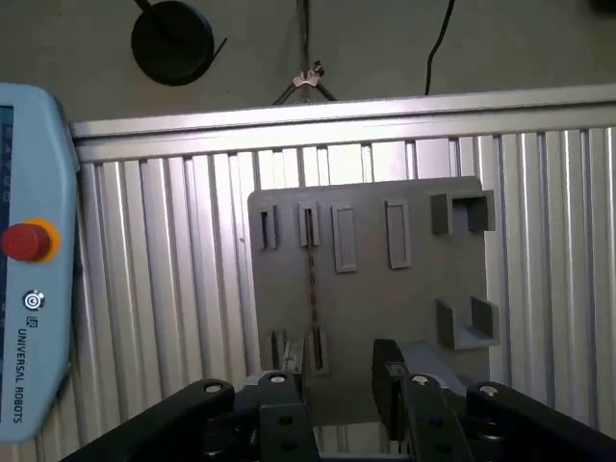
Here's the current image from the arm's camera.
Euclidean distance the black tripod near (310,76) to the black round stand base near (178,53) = 48.3 cm
